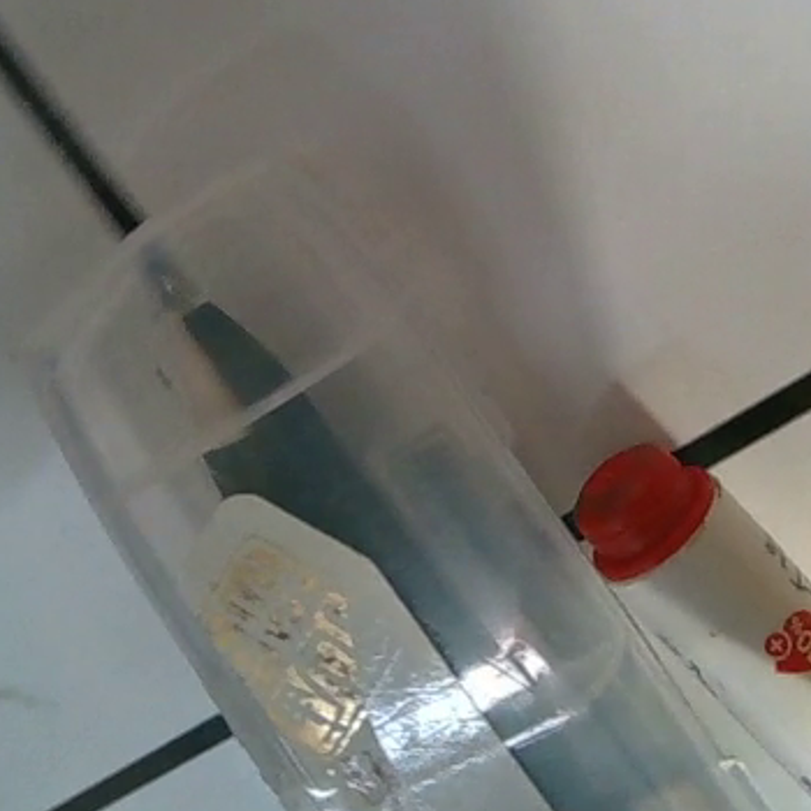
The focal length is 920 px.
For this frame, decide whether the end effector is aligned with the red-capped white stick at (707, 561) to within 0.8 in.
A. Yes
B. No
B. No
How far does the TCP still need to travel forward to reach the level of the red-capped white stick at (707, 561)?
0.9 cm
